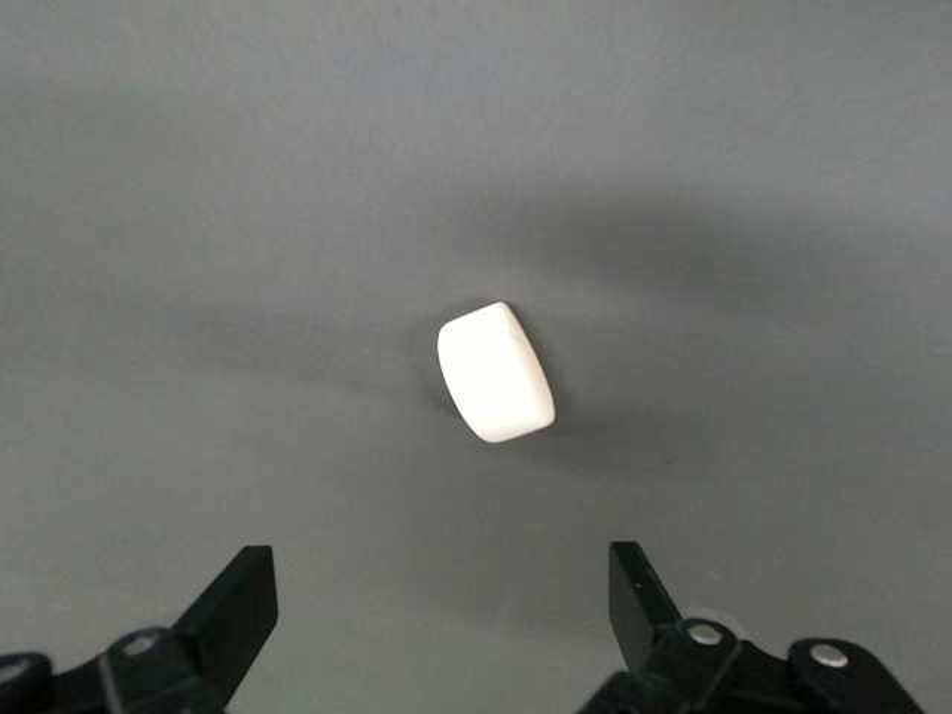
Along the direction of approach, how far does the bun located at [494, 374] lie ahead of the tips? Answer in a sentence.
Projected onto the approach axis, the distance from the fingertips to the bun located at [494, 374] comes to 9 centimetres.
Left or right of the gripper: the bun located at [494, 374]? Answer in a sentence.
With the gripper as reference, the bun located at [494, 374] sits to the right.
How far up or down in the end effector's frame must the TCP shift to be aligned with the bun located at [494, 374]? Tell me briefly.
The gripper should go 5 centimetres up.
